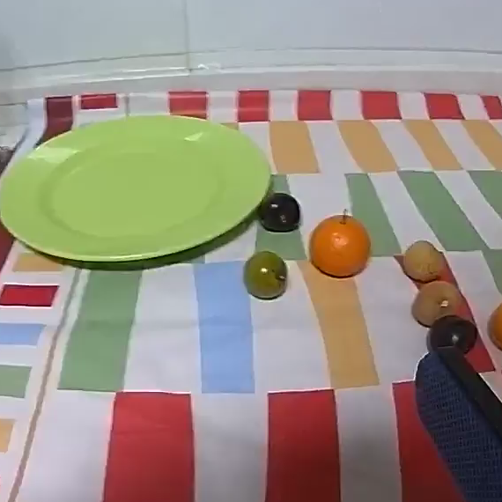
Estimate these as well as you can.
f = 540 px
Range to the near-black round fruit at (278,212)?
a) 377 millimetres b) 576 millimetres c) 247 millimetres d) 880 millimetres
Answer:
a) 377 millimetres
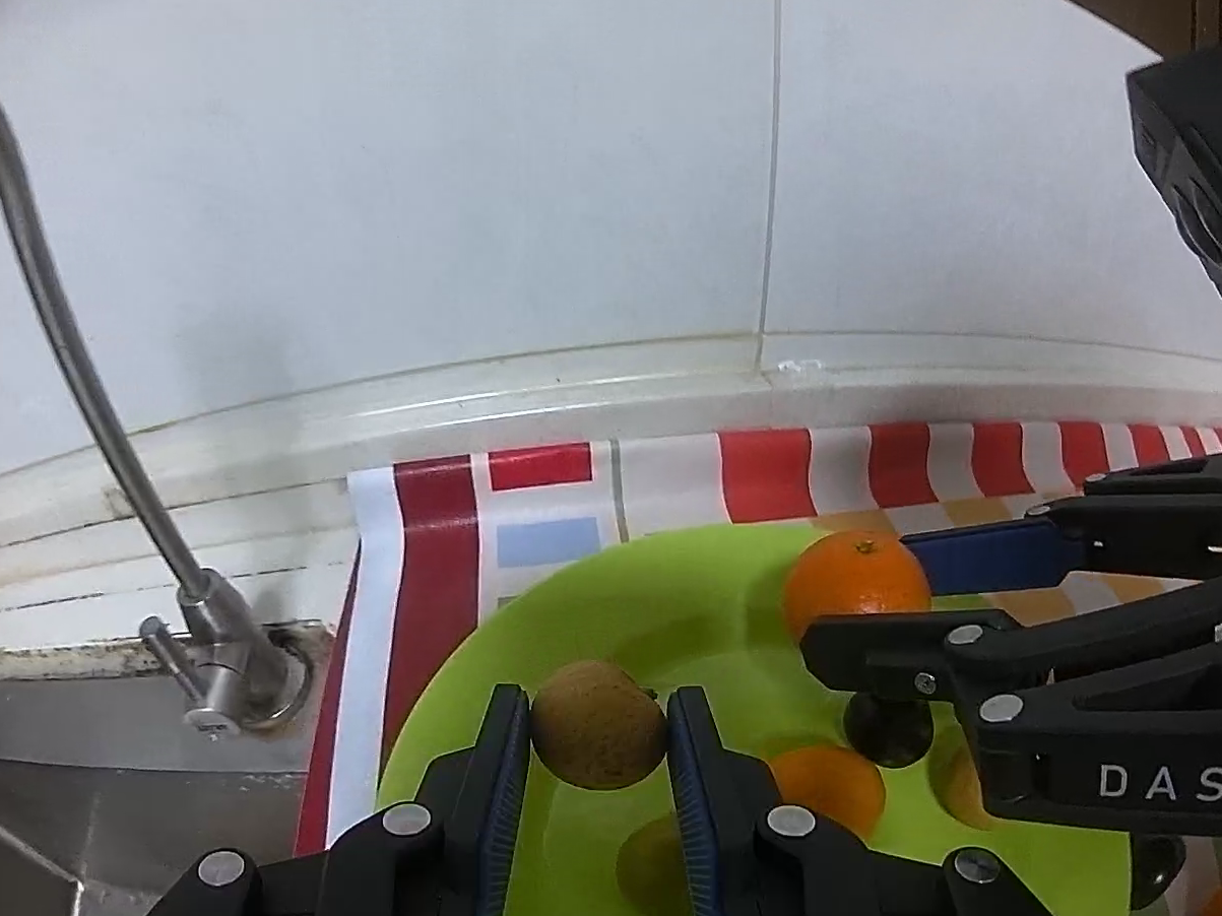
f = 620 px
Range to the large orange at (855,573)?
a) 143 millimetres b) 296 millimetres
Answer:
a) 143 millimetres
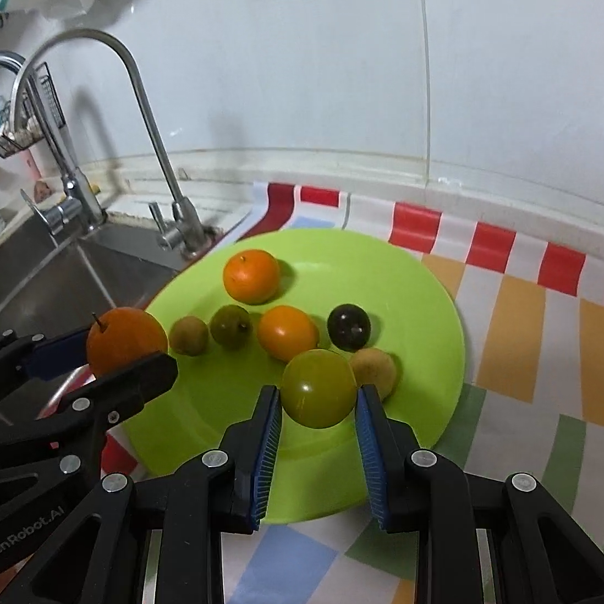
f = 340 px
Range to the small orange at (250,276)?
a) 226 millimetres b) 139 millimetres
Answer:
a) 226 millimetres
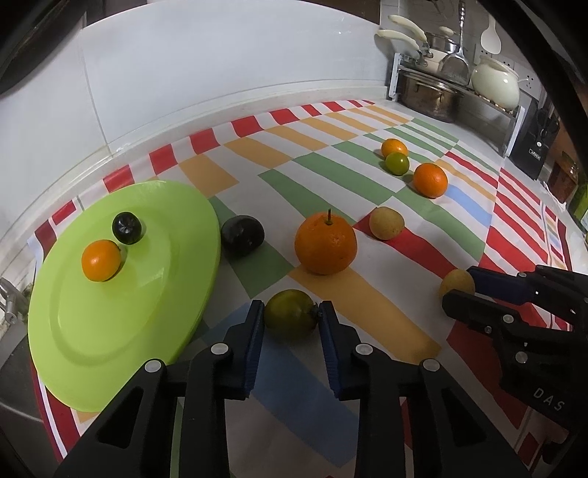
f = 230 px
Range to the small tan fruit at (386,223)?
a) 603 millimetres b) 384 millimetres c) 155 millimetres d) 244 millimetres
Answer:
c) 155 millimetres
